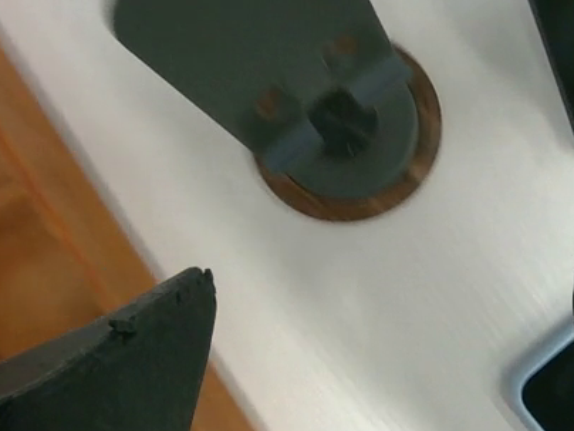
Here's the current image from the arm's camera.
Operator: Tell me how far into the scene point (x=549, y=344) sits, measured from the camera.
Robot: Around 28.6 cm
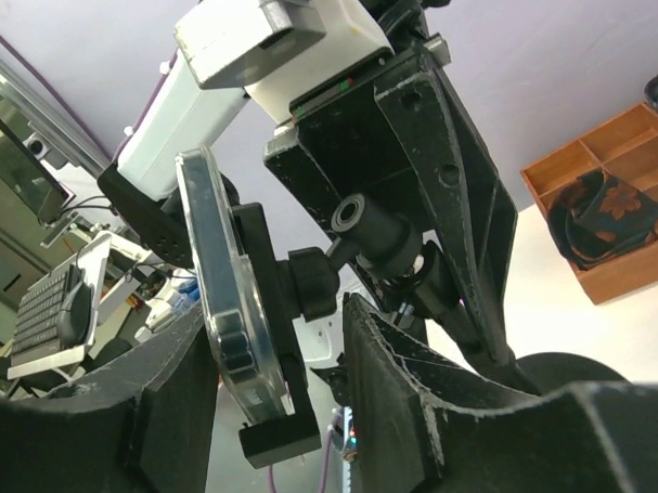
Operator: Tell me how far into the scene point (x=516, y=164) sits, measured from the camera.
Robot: Around 77.1 cm
